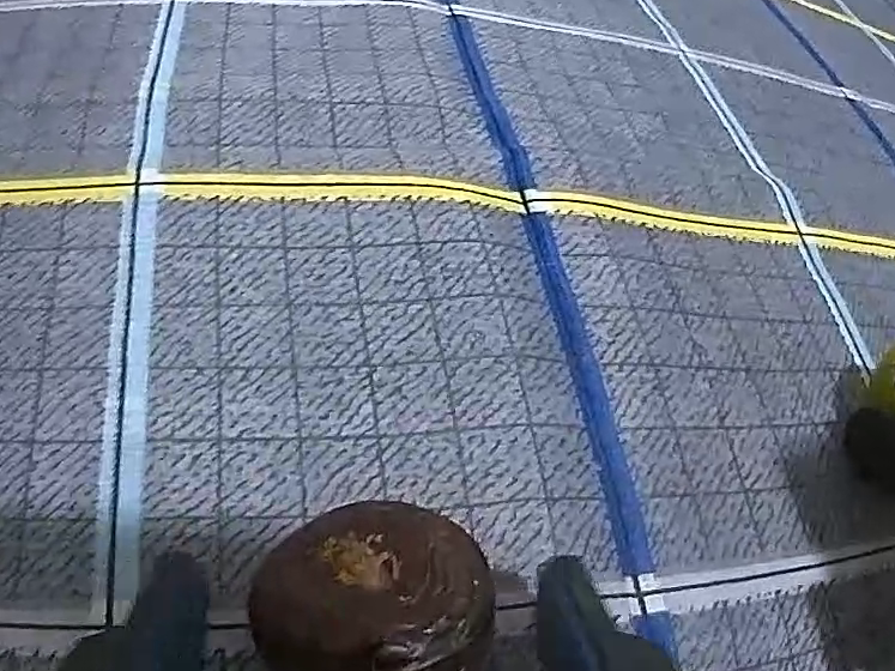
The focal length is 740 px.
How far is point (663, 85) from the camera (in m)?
0.250
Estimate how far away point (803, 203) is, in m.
0.225
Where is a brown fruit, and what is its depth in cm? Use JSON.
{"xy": [370, 602], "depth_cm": 10.6}
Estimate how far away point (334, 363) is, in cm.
15.9
